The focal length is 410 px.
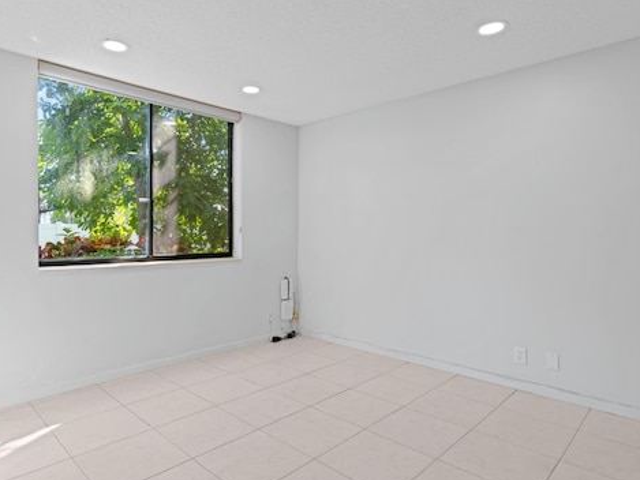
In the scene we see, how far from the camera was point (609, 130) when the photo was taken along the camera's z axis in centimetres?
284

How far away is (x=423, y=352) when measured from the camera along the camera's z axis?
3.77m

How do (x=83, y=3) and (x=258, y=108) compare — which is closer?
(x=83, y=3)

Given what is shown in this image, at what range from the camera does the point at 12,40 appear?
2449mm

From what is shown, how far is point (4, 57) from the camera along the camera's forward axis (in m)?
2.60

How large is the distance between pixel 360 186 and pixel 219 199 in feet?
4.79

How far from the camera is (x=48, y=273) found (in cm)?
287

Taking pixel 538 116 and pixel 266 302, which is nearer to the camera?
pixel 538 116

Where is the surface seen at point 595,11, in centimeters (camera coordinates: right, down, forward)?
(153, -128, 237)

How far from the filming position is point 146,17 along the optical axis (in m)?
2.23

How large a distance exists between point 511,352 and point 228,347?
250 centimetres

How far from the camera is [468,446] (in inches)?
94.9

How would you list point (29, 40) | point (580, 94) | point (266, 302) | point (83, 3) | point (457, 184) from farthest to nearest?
point (266, 302) > point (457, 184) > point (580, 94) > point (29, 40) > point (83, 3)

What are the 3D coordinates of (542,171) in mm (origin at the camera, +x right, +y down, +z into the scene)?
(1608, -508, 3106)

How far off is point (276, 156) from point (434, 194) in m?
1.79

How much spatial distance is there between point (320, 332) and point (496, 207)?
225 centimetres

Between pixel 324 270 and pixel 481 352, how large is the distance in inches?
68.5

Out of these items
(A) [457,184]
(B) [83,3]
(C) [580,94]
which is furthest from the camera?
(A) [457,184]

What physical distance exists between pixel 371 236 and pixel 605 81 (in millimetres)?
2136

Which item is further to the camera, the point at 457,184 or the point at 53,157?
the point at 457,184

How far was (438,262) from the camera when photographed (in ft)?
12.0

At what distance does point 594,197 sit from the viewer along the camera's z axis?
2904 millimetres

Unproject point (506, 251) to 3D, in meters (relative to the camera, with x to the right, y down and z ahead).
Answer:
(1.43, 0.08, 3.29)
